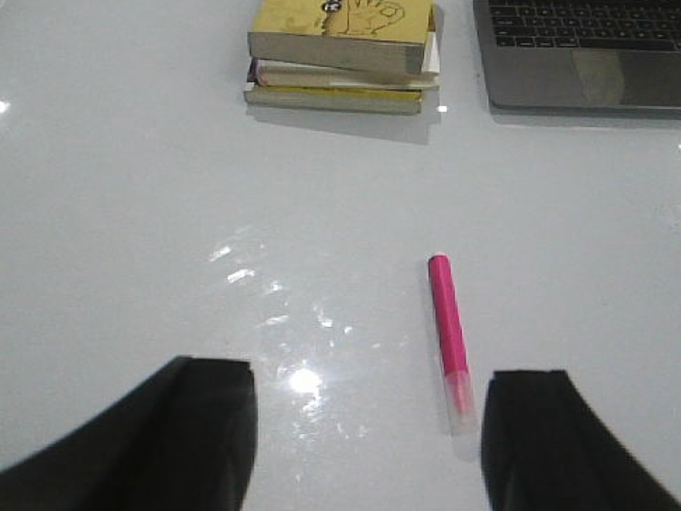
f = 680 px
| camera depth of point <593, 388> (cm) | 42 |
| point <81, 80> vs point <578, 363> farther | point <81, 80> |
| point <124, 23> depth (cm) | 68 |
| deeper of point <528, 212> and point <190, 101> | point <190, 101> |
